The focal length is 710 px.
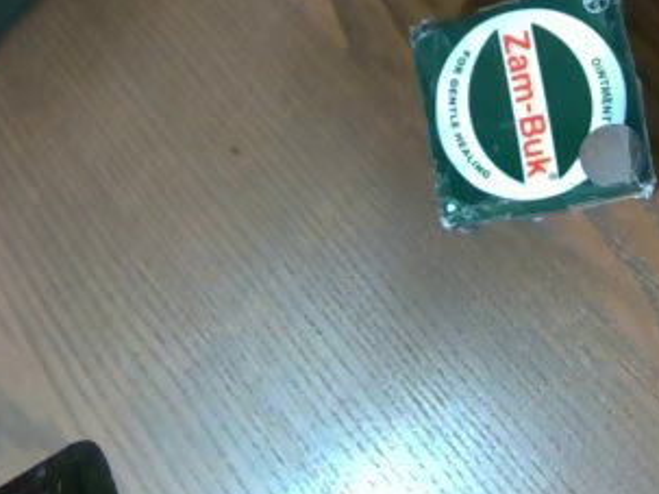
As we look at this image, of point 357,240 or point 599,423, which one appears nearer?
point 599,423

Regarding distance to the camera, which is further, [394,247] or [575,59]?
[394,247]

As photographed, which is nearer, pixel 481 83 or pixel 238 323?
pixel 481 83

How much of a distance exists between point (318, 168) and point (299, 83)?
0.03m

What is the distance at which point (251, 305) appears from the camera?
0.868 ft

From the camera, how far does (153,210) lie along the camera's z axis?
0.28 m

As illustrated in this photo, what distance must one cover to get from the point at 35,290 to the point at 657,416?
0.796 feet

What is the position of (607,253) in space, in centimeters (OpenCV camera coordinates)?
(8.6, 0.2, 20.9)

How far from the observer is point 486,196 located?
0.661 feet

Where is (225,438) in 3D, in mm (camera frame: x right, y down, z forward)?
(-36, 70, 269)

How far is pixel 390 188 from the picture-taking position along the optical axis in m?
0.24

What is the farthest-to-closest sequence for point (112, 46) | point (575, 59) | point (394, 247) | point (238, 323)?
point (112, 46)
point (238, 323)
point (394, 247)
point (575, 59)

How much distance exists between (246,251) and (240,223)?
0.42 inches

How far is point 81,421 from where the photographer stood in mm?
298

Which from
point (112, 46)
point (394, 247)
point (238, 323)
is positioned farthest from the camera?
point (112, 46)

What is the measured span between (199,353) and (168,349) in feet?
0.04

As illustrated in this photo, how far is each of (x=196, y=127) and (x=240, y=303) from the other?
0.223ft

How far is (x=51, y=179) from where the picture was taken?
306 mm

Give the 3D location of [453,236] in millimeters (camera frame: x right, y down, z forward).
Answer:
(41, -4, 231)

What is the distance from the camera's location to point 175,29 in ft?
0.92

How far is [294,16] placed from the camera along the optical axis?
25.7 centimetres

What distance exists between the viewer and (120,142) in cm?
29.0

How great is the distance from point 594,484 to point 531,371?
0.04m
